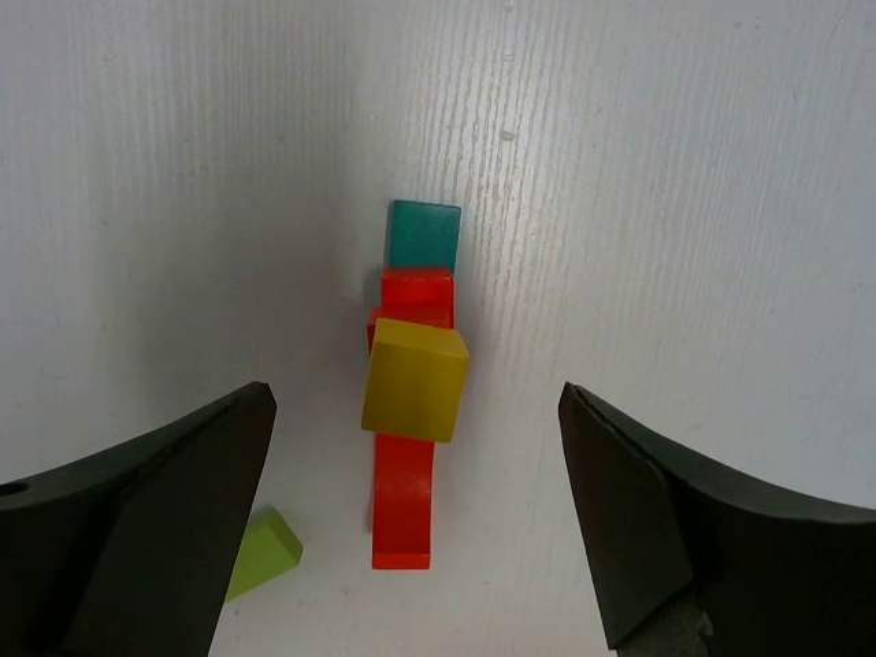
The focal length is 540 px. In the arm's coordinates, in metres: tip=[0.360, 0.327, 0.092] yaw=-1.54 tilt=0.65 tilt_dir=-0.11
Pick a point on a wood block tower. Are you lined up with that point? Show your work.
Wood block tower: at (412, 397)
Going straight down, the gripper lands at: (415, 396)
Error right in the image: about -0.001 m
Error up in the image: about 0.003 m
Image right, in the arm's axes = (cos(yaw), sin(yaw)) = (cos(-1.54), sin(-1.54)) = (0.031, -1.000)
Image up, in the arm's axes = (-sin(yaw), cos(yaw)) = (1.000, 0.031)
Move = error right * image right + error up * image up = -0.001 * (0.031, -1.000) + 0.003 * (1.000, 0.031) = (0.003, 0.001) m
New position = tip + move = (0.360, 0.327) + (0.003, 0.001) = (0.363, 0.328) m
Length of the move = sqrt(0.003^2 + 0.001^2) = 0.003 m
Lined up (within 0.02 m)? 0.003 < 0.02, so yes
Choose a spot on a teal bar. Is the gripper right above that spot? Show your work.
Teal bar: at (423, 233)
Going straight down, the gripper lands at: (415, 396)
Error right in the image: about 0.007 m
Error up in the image: about 0.041 m
Image right, in the arm's axes = (cos(yaw), sin(yaw)) = (cos(-1.54), sin(-1.54)) = (0.031, -1.000)
Image up, in the arm's axes = (-sin(yaw), cos(yaw)) = (1.000, 0.031)
Move = error right * image right + error up * image up = 0.007 * (0.031, -1.000) + 0.041 * (1.000, 0.031) = (0.041, -0.006) m
New position = tip + move = (0.360, 0.327) + (0.041, -0.006) = (0.401, 0.321) m
Length of the move = sqrt(0.041^2 + (-0.006)^2) = 0.041 m
Lined up (within 0.02 m)? 0.041 >= 0.02, so no
